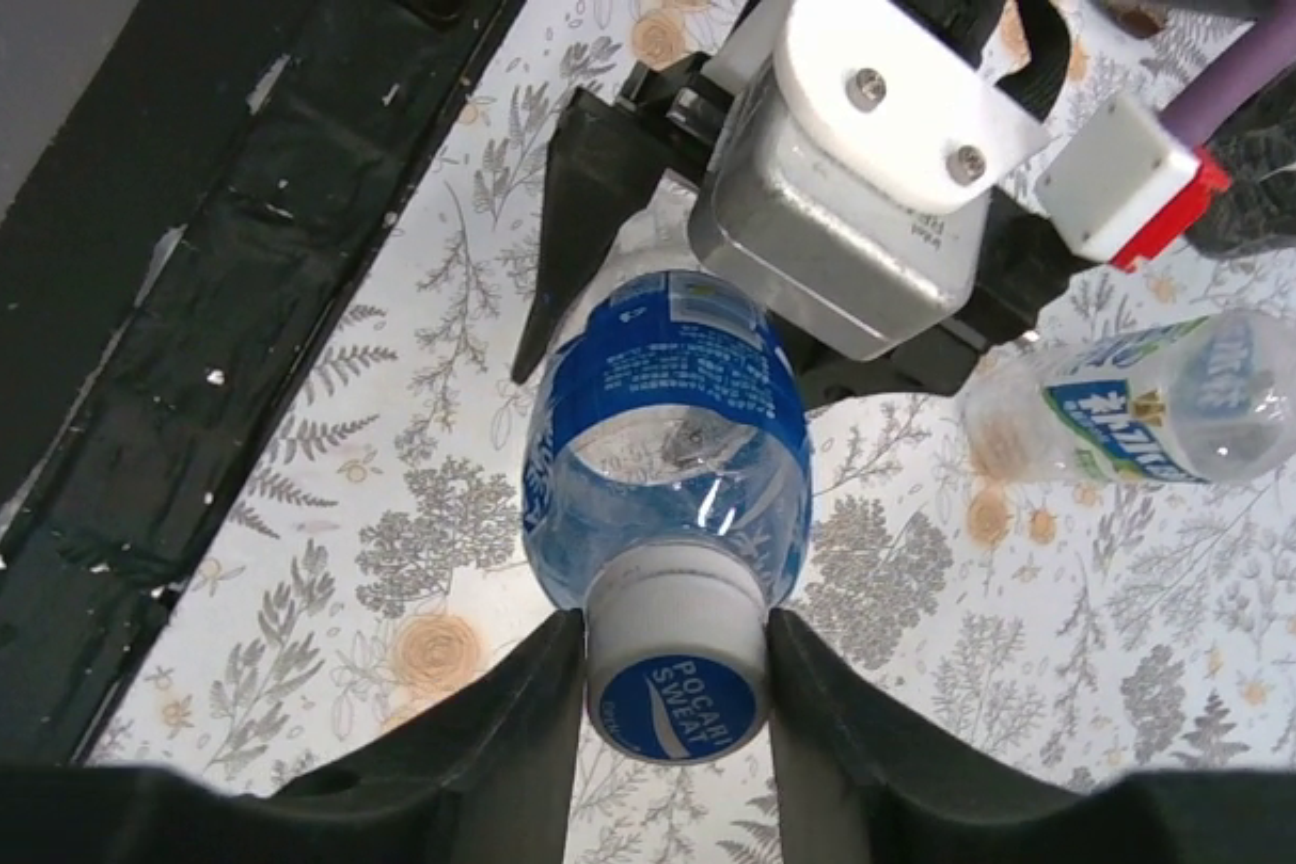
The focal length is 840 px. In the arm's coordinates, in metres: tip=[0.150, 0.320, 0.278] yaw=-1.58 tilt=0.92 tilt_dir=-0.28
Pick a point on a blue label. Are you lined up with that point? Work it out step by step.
Blue label: at (669, 709)
Going straight down, the gripper lands at: (674, 629)
Gap right in the image: about -0.006 m
Gap up in the image: about -0.010 m
Image right, in the arm's axes = (cos(yaw), sin(yaw)) = (cos(-1.58), sin(-1.58)) = (-0.009, -1.000)
Image up, in the arm's axes = (-sin(yaw), cos(yaw)) = (1.000, -0.009)
Move = gap right * image right + gap up * image up = -0.006 * (-0.009, -1.000) + (-0.010) * (1.000, -0.009) = (-0.010, 0.006) m
Goal = tip + move = (0.150, 0.320) + (-0.010, 0.006) = (0.140, 0.326) m
Length of the move = sqrt((-0.010)^2 + 0.006^2) = 0.012 m
Lined up (within 0.02 m)? 0.012 < 0.02, so yes
